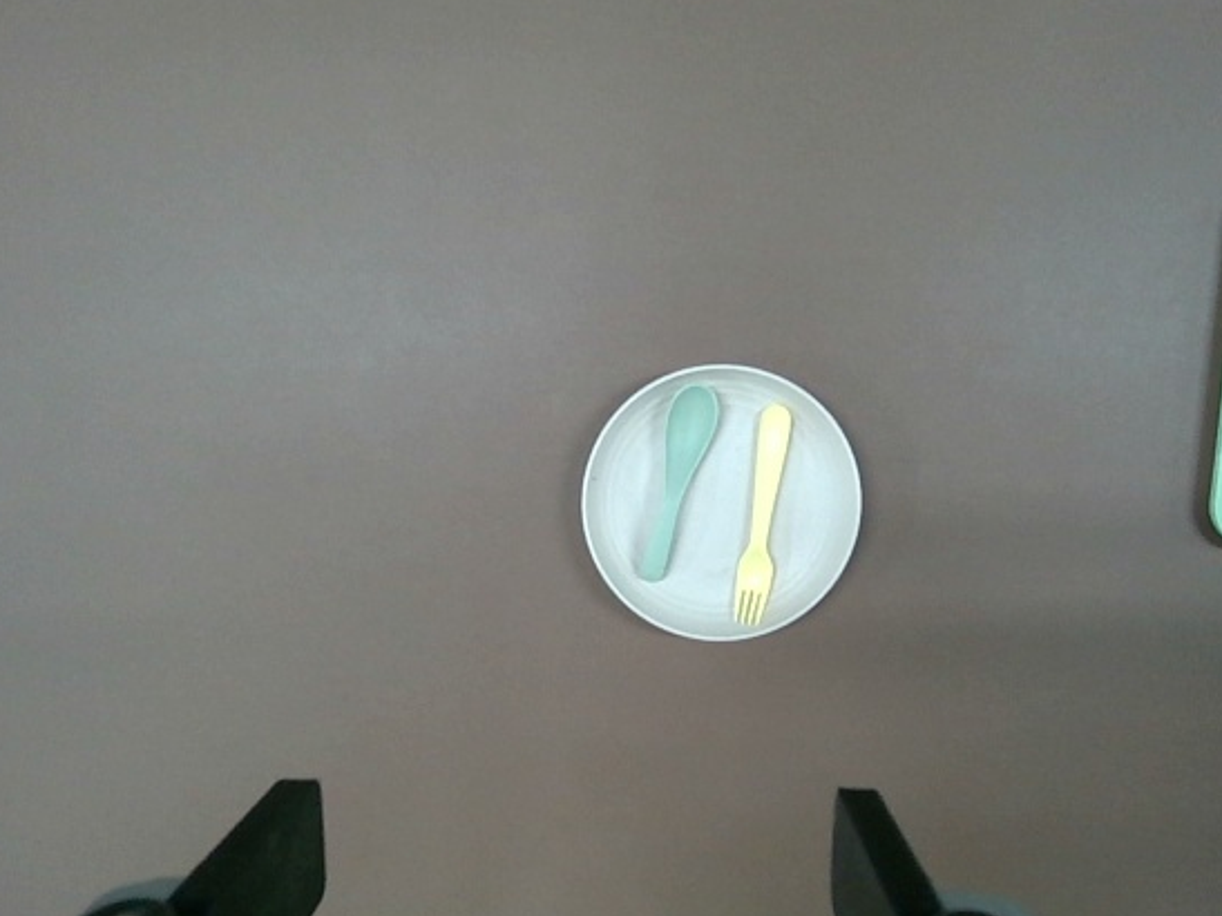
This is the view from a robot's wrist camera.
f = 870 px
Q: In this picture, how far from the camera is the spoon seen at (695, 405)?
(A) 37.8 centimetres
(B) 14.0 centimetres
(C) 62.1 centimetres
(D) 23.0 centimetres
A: C
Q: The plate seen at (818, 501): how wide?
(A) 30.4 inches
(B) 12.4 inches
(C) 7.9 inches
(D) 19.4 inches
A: C
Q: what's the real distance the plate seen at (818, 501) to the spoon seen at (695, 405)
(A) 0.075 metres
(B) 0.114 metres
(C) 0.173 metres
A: B
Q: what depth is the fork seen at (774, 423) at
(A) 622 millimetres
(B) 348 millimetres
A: A
